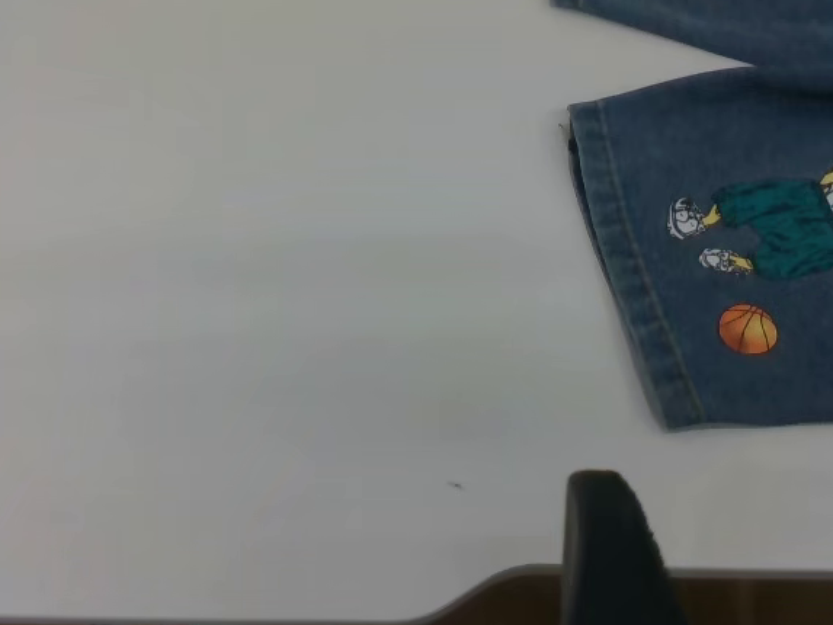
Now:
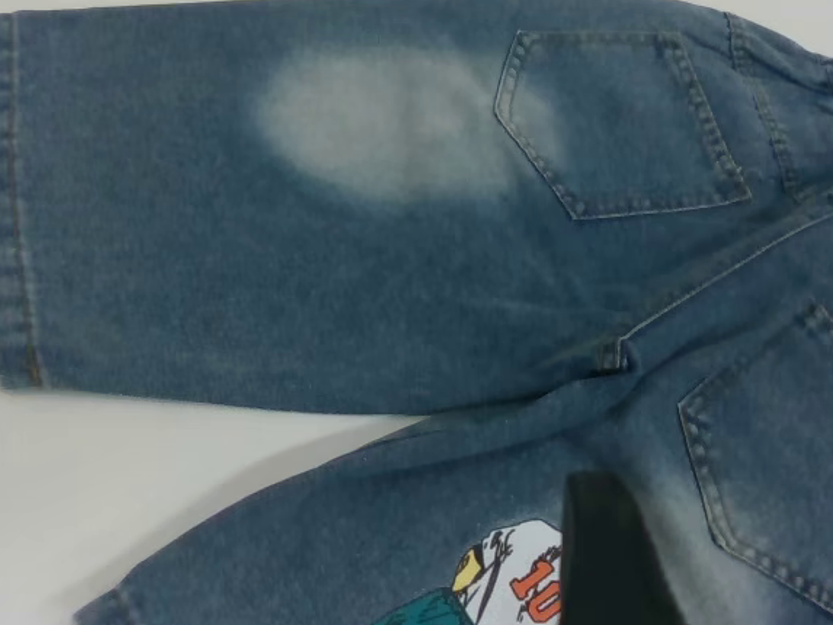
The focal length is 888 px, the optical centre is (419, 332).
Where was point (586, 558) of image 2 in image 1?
on the gripper
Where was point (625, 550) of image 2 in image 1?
on the gripper
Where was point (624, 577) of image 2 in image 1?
on the gripper
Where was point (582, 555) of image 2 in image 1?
on the gripper
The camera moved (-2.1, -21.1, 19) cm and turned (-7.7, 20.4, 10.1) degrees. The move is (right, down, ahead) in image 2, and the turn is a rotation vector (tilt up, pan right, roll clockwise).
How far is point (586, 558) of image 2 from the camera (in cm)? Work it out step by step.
Same point in image 1: it moves with the camera, so can't triangulate
Depth ≈ 10.1 cm
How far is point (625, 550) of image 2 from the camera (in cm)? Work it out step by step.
Same point in image 1: it moves with the camera, so can't triangulate
Depth ≈ 10.2 cm
